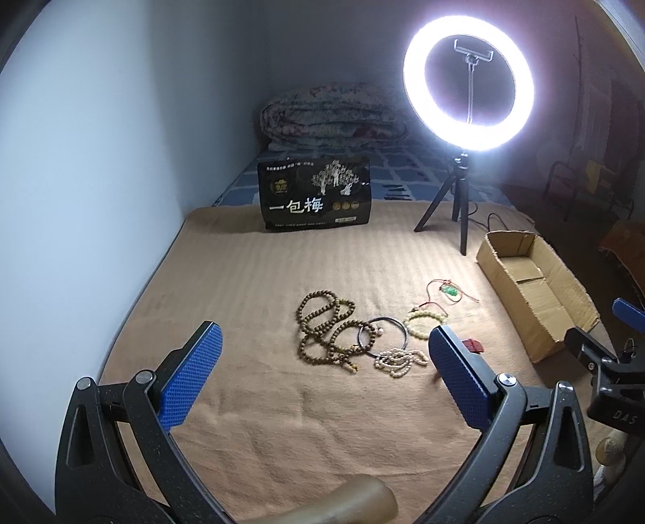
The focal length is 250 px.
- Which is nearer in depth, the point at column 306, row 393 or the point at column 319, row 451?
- That's the point at column 319, row 451.
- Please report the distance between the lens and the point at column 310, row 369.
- The point at column 310, row 369 sits about 296 millimeters away.
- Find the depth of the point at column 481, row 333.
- Close to 308 millimeters.
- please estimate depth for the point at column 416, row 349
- 306 millimeters from the camera.
